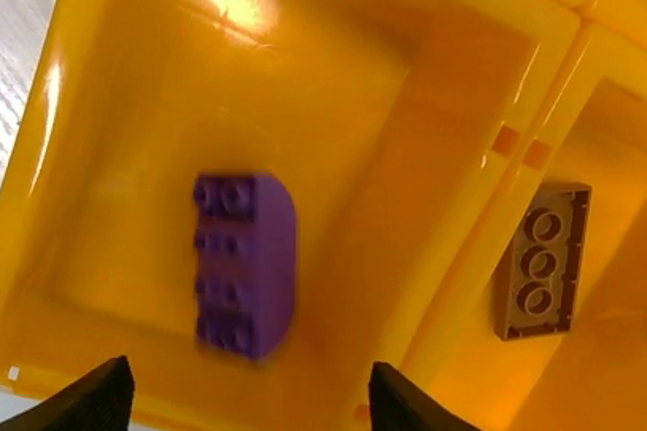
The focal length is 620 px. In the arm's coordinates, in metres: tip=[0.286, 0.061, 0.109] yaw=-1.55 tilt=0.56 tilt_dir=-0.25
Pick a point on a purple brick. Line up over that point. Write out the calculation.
Purple brick: pixel (245, 266)
Spot straight below the gripper: (224, 277)
Error right in the image ≈ 0.007 m
Error up in the image ≈ 0.005 m
Image right, in the arm's axes = (cos(yaw), sin(yaw)) = (cos(-1.55), sin(-1.55)) = (0.021, -1.000)
Image up, in the arm's axes = (-sin(yaw), cos(yaw)) = (1.000, 0.021)
Move = error right * image right + error up * image up = 0.007 * (0.021, -1.000) + 0.005 * (1.000, 0.021) = (0.005, -0.007) m
New position = tip + move = (0.286, 0.061) + (0.005, -0.007) = (0.291, 0.054) m
Length of the move = sqrt(0.005^2 + (-0.007)^2) = 0.009 m
Lined up to begin with (within 0.02 m)? 0.009 < 0.02, so yes
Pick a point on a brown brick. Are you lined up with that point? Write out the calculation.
Brown brick: pixel (544, 263)
Spot straight below the gripper: (224, 277)
Error right in the image ≈ 0.132 m
Error up in the image ≈ -0.006 m (measured parallel to the ground, though from here the point appears above the landing spot)
Image right, in the arm's axes = (cos(yaw), sin(yaw)) = (cos(-1.55), sin(-1.55)) = (0.021, -1.000)
Image up, in the arm's axes = (-sin(yaw), cos(yaw)) = (1.000, 0.021)
Move = error right * image right + error up * image up = 0.132 * (0.021, -1.000) + (-0.006) * (1.000, 0.021) = (-0.003, -0.132) m
New position = tip + move = (0.286, 0.061) + (-0.003, -0.132) = (0.283, -0.071) m
Length of the move = sqrt((-0.003)^2 + (-0.132)^2) = 0.132 m
Lined up (within 0.02 m)? 0.132 >= 0.02, so no
